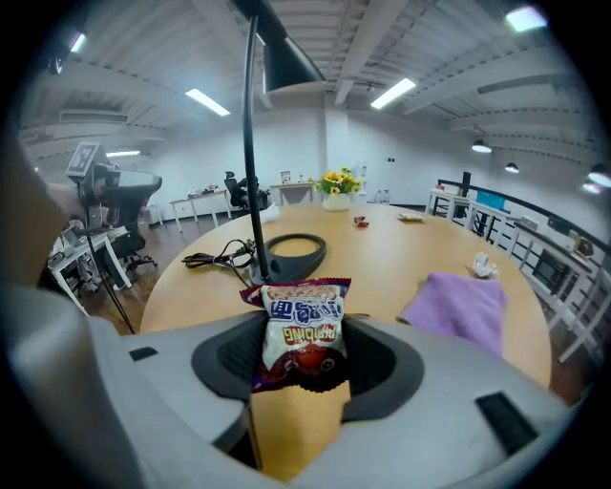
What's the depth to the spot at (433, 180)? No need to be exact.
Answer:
About 3.4 m
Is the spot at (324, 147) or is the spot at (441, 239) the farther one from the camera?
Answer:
The spot at (324, 147)
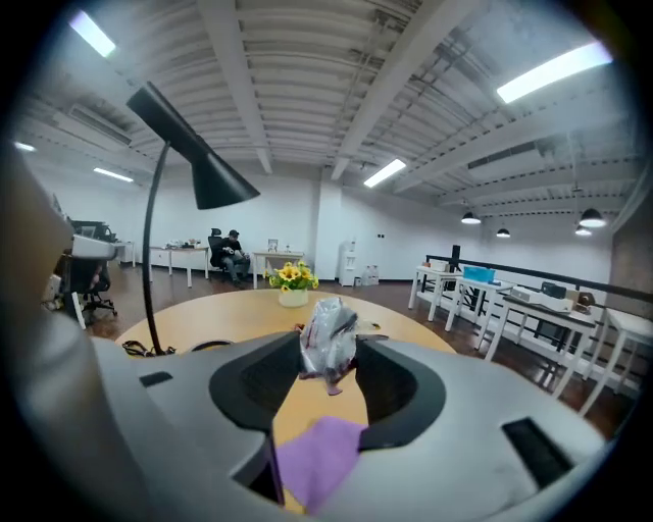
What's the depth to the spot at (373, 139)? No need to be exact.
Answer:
About 2.2 m
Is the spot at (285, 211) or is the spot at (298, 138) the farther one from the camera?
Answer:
The spot at (285, 211)
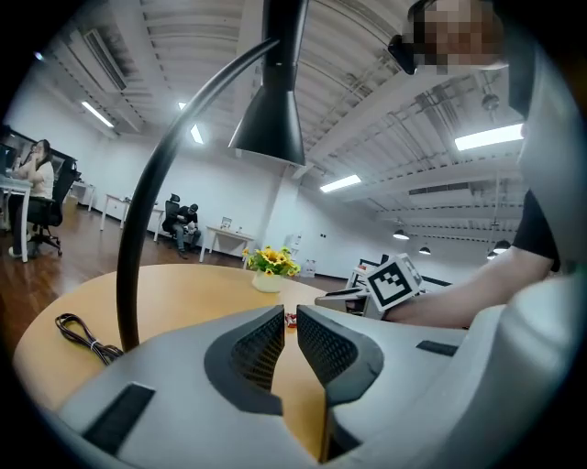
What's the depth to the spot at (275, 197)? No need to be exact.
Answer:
About 3.7 m
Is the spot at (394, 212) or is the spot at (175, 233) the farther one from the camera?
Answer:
The spot at (394, 212)
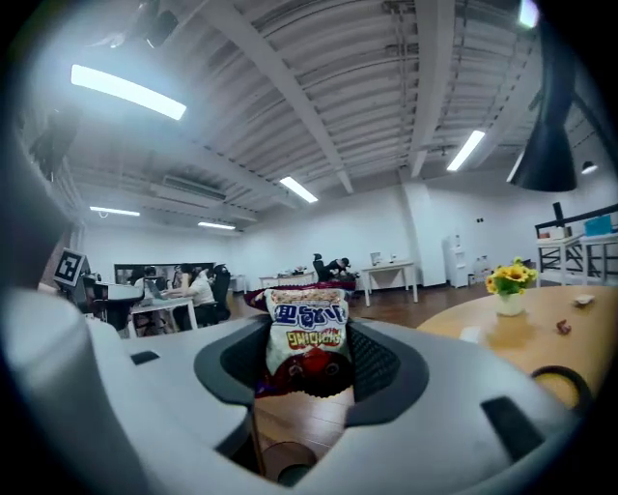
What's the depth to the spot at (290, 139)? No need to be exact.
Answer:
About 2.0 m
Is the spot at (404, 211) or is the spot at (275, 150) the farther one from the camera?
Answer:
The spot at (404, 211)
